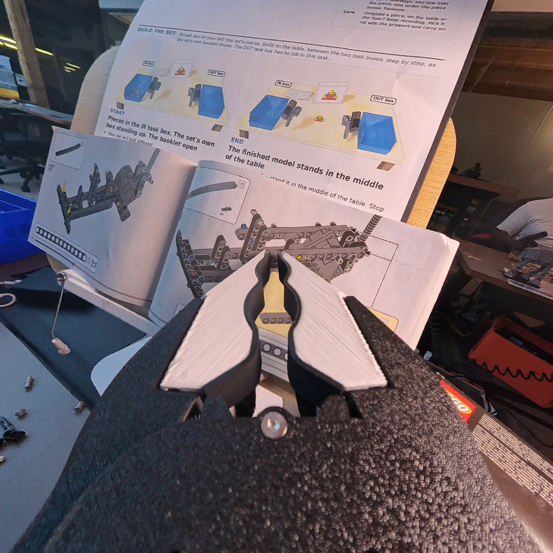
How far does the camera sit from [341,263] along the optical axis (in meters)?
0.152

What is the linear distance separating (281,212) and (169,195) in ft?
0.316

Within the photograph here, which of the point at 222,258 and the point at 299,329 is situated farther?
the point at 222,258

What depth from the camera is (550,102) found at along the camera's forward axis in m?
2.249

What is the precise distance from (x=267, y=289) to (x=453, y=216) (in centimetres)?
158.6

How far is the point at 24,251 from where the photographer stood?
0.476m

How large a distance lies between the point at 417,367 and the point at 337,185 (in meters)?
0.127

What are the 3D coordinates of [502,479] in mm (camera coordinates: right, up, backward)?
(151, -136, -155)

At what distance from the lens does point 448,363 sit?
4.948ft

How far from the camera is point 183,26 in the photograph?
0.661ft

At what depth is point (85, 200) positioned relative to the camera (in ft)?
0.710

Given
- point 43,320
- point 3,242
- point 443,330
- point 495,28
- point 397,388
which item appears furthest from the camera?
point 495,28

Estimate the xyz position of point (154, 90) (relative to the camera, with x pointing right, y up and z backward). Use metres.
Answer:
(-0.107, 0.163, -0.203)

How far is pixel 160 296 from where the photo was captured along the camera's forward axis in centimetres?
17.7

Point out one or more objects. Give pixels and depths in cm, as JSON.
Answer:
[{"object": "open booklet", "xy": [299, 239], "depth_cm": 15.6}, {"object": "orange crate", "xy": [514, 359], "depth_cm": 132.0}]

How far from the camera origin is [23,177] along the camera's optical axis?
9.097 ft

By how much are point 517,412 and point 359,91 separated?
1.923m

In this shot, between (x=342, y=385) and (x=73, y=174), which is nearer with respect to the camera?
(x=342, y=385)
